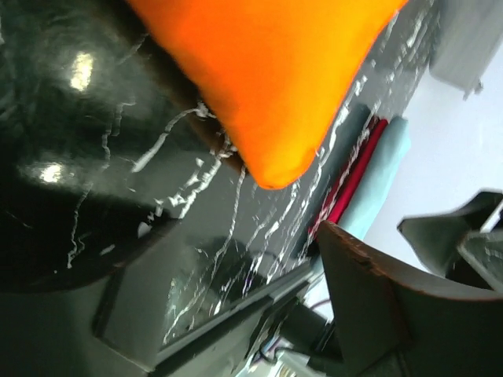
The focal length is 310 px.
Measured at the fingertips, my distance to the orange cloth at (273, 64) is 7.8 centimeters.
